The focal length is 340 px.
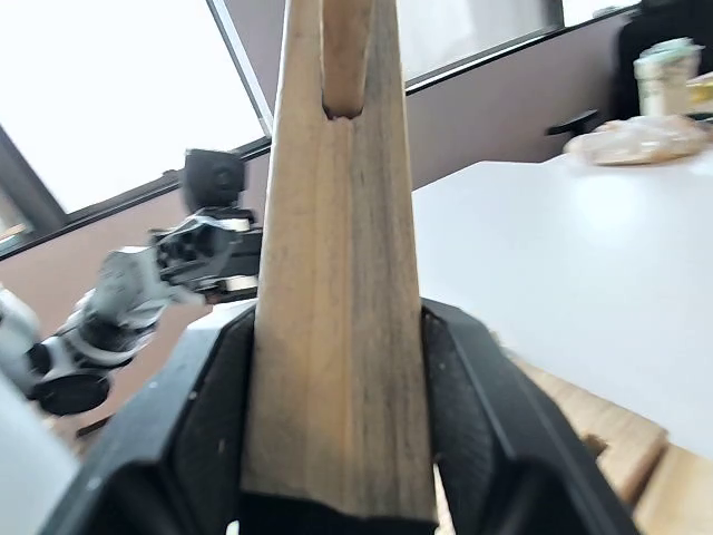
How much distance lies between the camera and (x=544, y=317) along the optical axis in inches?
13.50

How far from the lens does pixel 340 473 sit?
70 mm

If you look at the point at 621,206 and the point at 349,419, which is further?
the point at 621,206

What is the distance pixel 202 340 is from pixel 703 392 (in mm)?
324

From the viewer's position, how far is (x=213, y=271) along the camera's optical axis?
0.770 feet

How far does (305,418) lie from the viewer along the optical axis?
7.4cm

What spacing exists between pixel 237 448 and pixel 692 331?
360mm

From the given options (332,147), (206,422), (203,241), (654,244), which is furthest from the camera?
(654,244)

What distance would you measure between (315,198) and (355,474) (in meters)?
0.066

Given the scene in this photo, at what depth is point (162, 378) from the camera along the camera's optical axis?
62mm

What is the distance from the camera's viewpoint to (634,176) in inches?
20.80

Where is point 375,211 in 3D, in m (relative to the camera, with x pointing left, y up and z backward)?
(-0.008, 0.020, -0.090)

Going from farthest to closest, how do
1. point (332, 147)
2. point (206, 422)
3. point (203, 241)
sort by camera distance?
point (203, 241), point (332, 147), point (206, 422)

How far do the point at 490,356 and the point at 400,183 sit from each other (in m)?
0.053

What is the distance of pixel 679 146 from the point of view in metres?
0.525

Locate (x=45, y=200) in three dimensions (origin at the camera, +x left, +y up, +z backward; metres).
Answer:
(1.176, 0.336, -1.306)

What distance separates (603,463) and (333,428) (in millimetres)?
204

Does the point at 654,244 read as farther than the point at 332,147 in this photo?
Yes

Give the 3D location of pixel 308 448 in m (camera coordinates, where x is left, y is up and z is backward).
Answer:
(0.008, -0.035, -0.072)

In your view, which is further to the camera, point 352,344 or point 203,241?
point 203,241

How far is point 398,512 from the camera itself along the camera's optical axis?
0.069 metres

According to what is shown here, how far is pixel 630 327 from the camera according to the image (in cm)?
29.6

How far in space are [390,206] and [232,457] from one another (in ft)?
0.230
